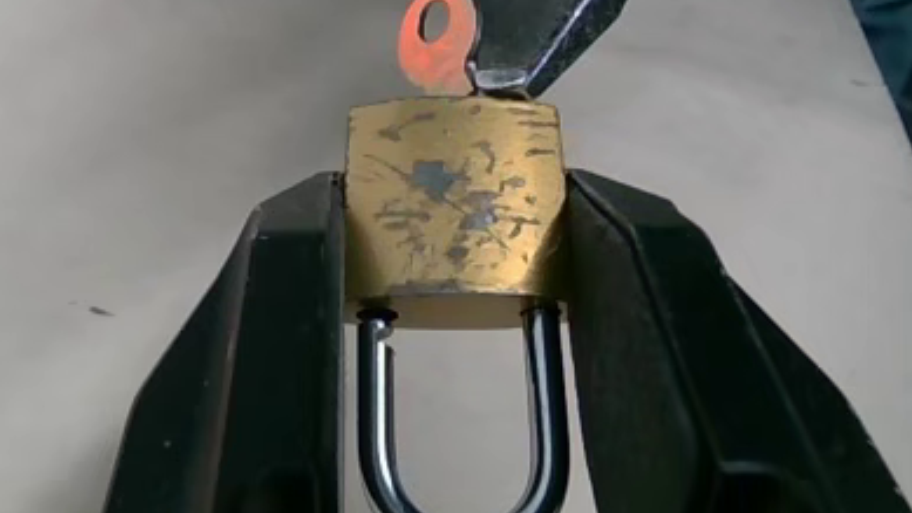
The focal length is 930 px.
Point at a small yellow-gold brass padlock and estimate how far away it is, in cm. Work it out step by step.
Position in the image: (453, 176)
Edge pixels: (454, 99), (454, 324)
Size in pixels = 324 - 99 = 225 px
True size ≈ 2.5 cm
Distance = focal length × true size / size in pixels = 930 × 2.5 / 225 = 10.3 cm
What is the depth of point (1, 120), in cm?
19.1
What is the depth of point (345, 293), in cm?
9.5
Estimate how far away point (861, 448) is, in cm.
6.6
